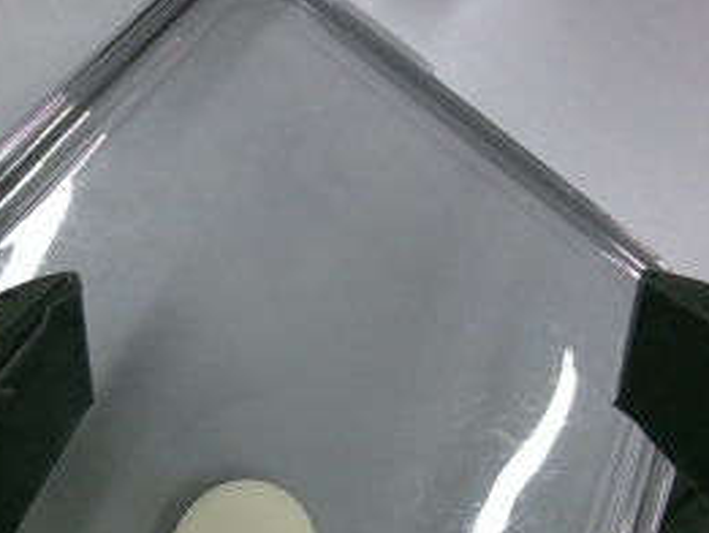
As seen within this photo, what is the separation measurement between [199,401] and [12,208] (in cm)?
6.5

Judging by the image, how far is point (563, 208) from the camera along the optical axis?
8.15 inches

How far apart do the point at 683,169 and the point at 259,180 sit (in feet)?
0.57

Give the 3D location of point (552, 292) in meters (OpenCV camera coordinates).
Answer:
(0.063, 0.008, 0.197)

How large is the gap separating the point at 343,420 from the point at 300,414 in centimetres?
1.2

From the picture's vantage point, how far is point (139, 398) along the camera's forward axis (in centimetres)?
13.5

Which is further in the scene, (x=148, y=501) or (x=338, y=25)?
(x=338, y=25)

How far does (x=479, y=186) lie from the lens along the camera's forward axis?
0.20 m

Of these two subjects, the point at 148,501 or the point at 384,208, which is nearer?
the point at 148,501

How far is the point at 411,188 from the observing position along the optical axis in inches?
7.26

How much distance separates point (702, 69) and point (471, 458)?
0.20m

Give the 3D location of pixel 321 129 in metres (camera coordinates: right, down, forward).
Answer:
(-0.010, -0.041, 0.177)

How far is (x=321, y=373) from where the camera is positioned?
0.513 feet

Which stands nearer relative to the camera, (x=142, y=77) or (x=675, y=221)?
(x=142, y=77)

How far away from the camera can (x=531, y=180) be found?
20.4cm

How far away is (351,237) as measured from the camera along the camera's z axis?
0.560ft

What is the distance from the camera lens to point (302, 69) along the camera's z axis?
0.589 feet

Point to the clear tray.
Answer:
[482,137]
